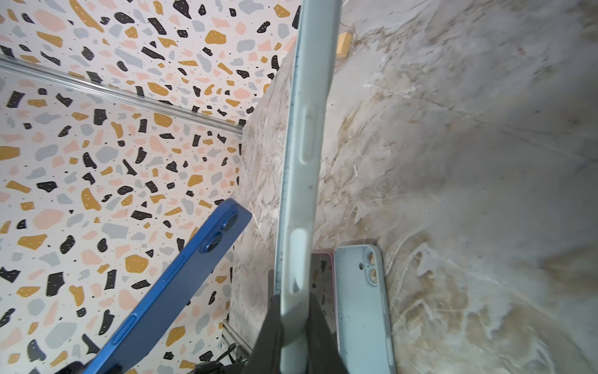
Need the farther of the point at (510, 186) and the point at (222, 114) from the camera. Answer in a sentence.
In terms of distance to the camera, between the point at (510, 186) and the point at (222, 114) the larger belongs to the point at (222, 114).
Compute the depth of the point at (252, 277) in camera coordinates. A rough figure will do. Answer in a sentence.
The point at (252, 277) has a depth from the camera of 0.58 m.
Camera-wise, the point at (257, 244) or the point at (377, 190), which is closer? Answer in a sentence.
Of the point at (377, 190) and the point at (257, 244), the one nearer the lens is the point at (377, 190).
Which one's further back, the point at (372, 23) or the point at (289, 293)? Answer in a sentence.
For the point at (372, 23) versus the point at (289, 293), the deeper object is the point at (372, 23).
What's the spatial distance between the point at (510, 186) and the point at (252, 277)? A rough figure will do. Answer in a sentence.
The point at (510, 186) and the point at (252, 277) sit about 0.56 m from each other.
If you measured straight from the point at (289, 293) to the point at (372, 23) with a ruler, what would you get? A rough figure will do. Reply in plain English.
Straight-line distance, the point at (289, 293) to the point at (372, 23): 0.36 m.
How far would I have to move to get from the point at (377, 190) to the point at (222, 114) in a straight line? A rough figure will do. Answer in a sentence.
distance from the point at (377, 190) to the point at (222, 114) is roughly 0.81 m
